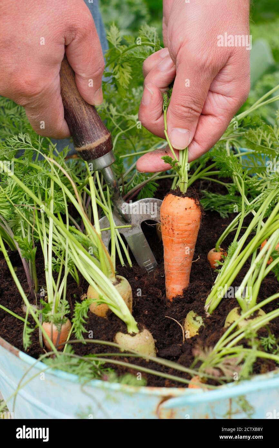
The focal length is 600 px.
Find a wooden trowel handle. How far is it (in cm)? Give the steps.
Pixel: (82, 119)
Edges: (62, 62), (98, 157)
Size in pixels = sqrt((98 - 62)**2 + (157 - 62)**2) = 102 px
Real size ~ 8.8 cm
Distance from the camera = focal length * real size / size in pixels = 600 * 8.8 / 102 = 51.8 cm
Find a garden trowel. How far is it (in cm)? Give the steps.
Pixel: (103, 160)
Edges: (62, 63), (153, 267)
Size in pixels = sqrt((153 - 62)**2 + (267 - 63)**2) = 223 px
Real size ~ 19.9 cm
Distance from the camera = focal length * real size / size in pixels = 600 * 19.9 / 223 = 53.5 cm
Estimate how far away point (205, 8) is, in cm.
50.6
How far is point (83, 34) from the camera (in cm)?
48.2
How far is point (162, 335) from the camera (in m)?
0.51
